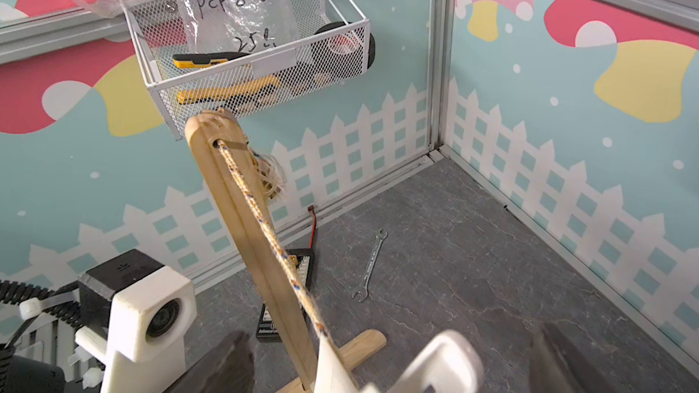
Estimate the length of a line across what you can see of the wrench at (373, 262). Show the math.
True span ≈ 12.6 cm
Edge pixels: (358, 301), (386, 231)
Apparent span = sqrt((386 - 358)^2 + (301 - 231)^2) = 75 px
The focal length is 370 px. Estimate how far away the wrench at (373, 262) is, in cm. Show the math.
Distance = focal length * true span / apparent span = 370 * 12.6 / 75 = 62.2 cm
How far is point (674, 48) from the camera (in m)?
0.431
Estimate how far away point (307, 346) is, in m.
0.427
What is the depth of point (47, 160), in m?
0.482
